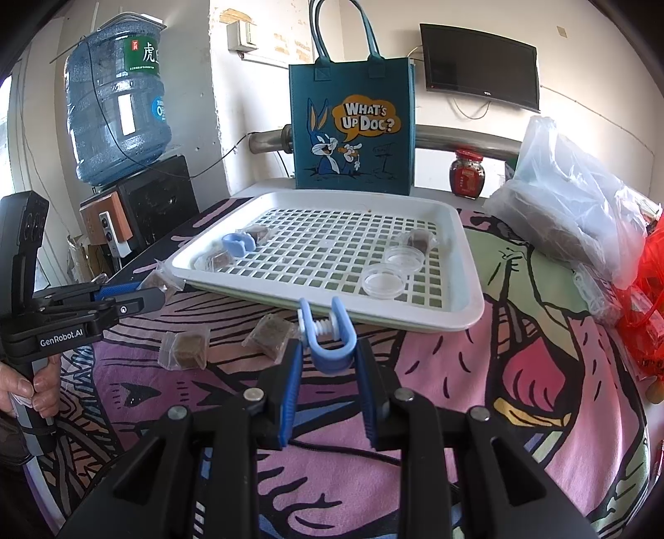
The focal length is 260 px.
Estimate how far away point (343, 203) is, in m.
0.383
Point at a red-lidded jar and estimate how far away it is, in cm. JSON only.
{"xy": [467, 171], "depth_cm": 44.3}
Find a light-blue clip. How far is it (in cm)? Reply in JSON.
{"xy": [330, 362], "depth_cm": 11.0}
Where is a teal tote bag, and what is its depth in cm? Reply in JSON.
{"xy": [351, 111], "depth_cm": 43.5}
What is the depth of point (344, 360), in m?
0.110
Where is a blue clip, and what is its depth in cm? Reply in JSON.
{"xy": [238, 244], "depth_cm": 27.7}
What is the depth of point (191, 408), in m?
0.146
